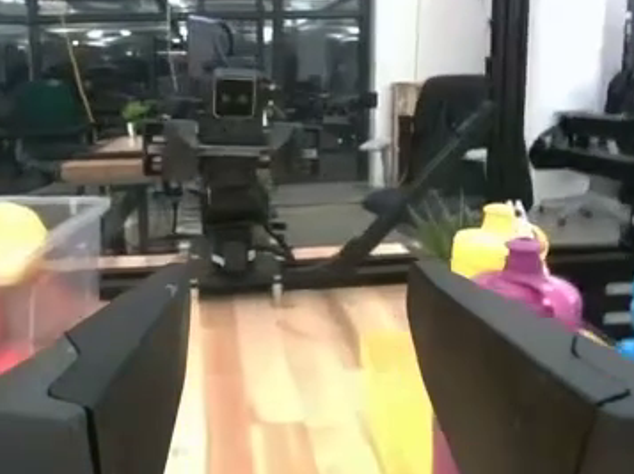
Q1. What distance lies between the yellow bottle @ [478, 254] and the tips of the gripper in centimeters?
A1. 24.2 cm from the fingertips.

